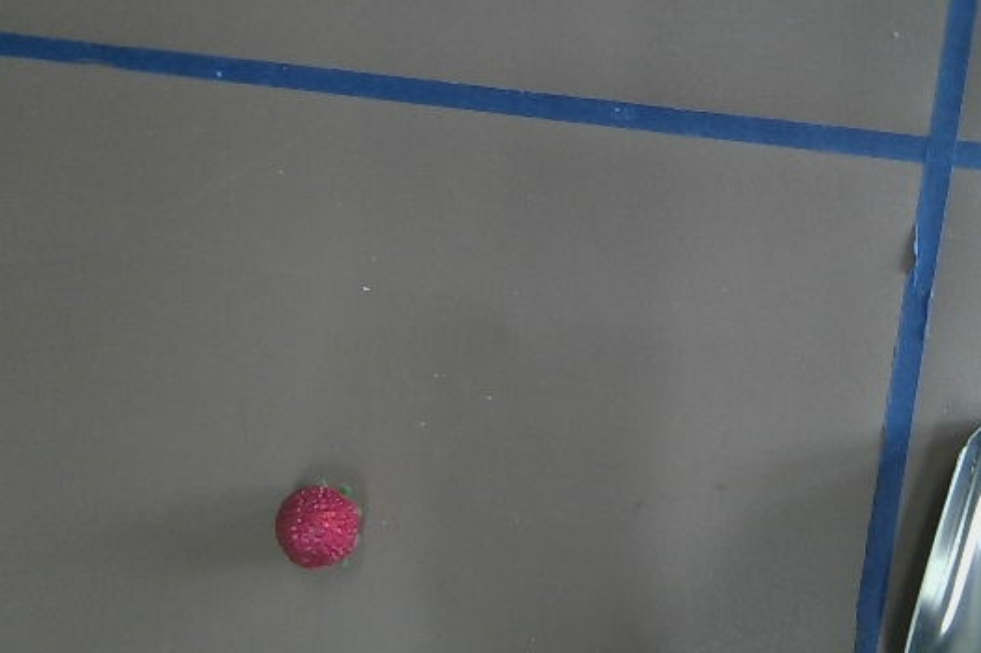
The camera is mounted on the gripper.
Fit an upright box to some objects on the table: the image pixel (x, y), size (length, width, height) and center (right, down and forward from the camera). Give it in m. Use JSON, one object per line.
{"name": "red raspberry", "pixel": [315, 525], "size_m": [0.028, 0.027, 0.030], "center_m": [-0.064, 0.076, 0.345]}

